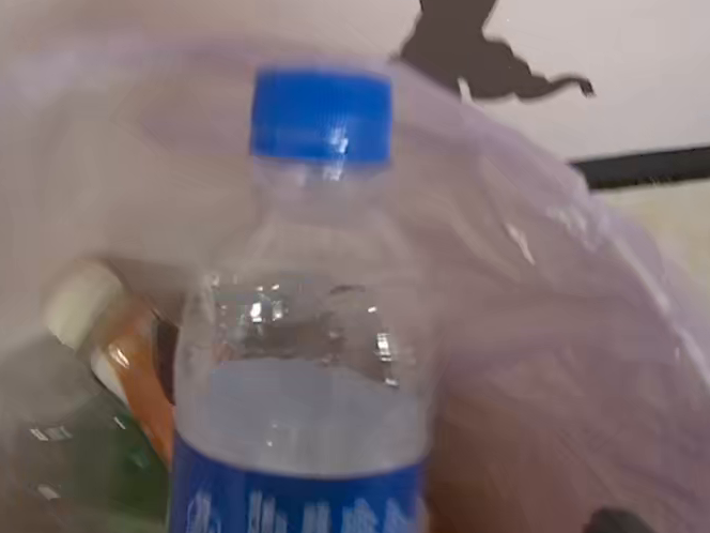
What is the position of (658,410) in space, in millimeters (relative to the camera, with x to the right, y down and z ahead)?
(74, 31, 199)

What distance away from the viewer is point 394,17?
0.46 metres

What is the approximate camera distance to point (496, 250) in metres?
0.23

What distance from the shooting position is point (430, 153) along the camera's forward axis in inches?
8.79

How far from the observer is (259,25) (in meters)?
0.43

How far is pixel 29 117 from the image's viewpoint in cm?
21.9

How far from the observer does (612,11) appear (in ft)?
1.61

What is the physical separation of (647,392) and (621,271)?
1.16 inches

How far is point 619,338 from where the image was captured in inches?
8.08

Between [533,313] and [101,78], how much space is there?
0.15 meters

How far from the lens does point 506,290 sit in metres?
0.24

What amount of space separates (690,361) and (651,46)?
40.2cm

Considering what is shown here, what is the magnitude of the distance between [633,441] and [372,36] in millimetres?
320

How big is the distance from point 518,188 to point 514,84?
349mm

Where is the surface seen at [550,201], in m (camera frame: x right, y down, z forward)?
(0.051, -0.018, 0.201)

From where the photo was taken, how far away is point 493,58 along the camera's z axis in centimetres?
50.4

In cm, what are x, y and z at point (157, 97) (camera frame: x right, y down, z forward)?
(-6.9, -5.5, 23.8)
